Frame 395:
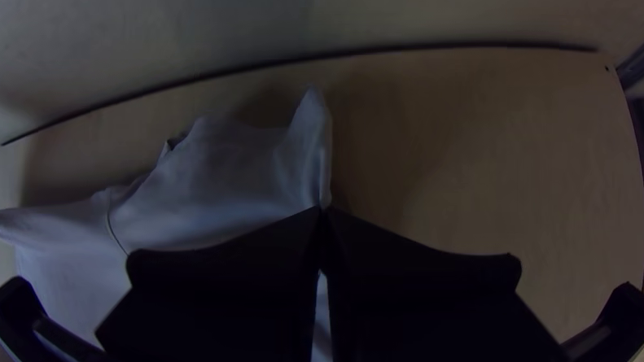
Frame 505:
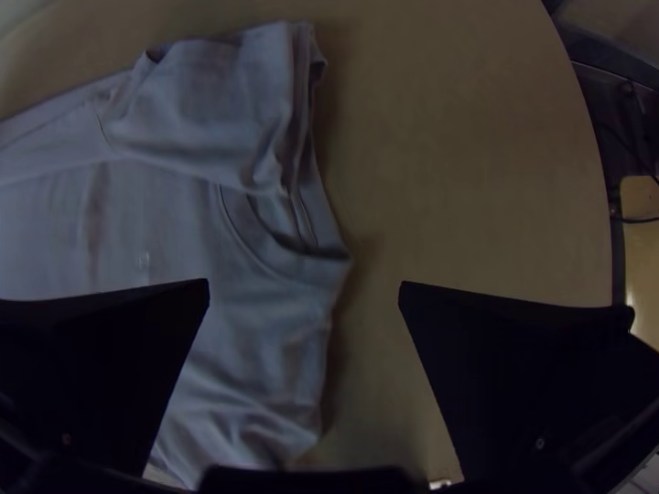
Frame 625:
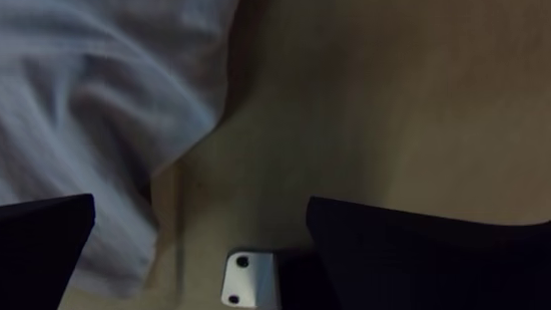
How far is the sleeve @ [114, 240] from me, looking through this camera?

About 17.9 cm from the camera.

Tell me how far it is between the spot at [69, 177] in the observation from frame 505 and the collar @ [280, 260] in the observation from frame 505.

Looks like 23.8 cm.

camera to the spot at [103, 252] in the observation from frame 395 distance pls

It's 19.1 cm away.

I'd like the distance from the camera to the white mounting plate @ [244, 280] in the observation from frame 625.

It's about 20.8 cm away.

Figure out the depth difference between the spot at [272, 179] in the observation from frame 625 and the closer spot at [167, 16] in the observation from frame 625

About 6.2 cm further away.

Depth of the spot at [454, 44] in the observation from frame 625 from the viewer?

Its depth is about 14.7 cm.

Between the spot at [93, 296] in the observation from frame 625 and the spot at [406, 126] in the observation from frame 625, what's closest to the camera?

That would be the spot at [406, 126] in the observation from frame 625.

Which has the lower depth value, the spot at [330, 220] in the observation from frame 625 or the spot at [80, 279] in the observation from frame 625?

Looks like the spot at [330, 220] in the observation from frame 625.

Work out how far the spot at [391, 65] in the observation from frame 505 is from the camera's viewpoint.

About 23.9 cm from the camera.

